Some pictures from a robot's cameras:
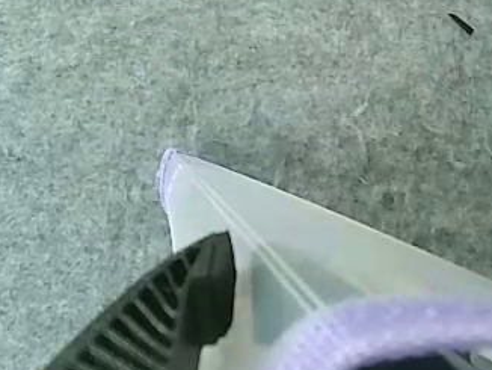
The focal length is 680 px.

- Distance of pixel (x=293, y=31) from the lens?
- 0.268 metres.
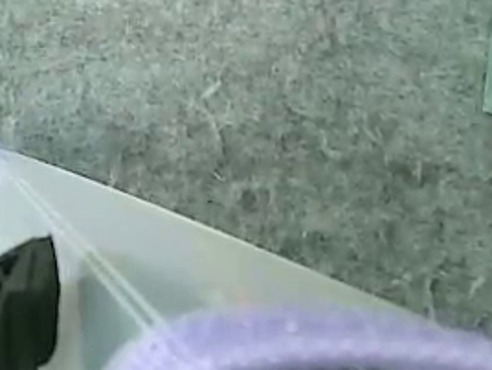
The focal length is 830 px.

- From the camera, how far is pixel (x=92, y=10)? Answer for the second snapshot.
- 0.274 metres.
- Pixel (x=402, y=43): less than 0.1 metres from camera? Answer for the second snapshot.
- Nope.
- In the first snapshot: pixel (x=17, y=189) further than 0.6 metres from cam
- Nope.
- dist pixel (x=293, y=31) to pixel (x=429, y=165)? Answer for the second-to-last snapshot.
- 0.076 metres.
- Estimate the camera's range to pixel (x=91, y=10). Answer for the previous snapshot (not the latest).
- 0.266 metres.
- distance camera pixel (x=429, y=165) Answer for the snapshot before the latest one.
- 0.270 metres.
